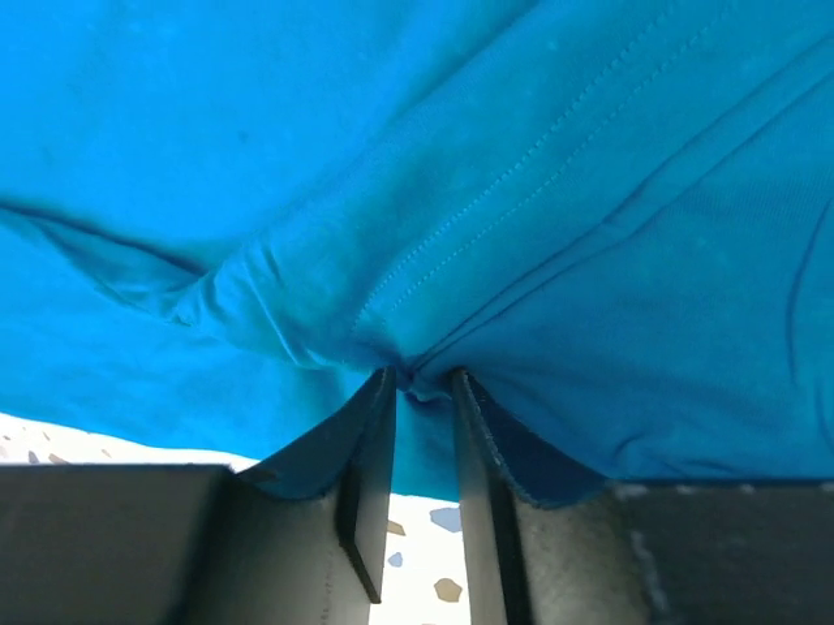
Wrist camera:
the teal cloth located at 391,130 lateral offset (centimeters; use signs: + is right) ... -0.8
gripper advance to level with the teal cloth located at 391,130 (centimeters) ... 3.7
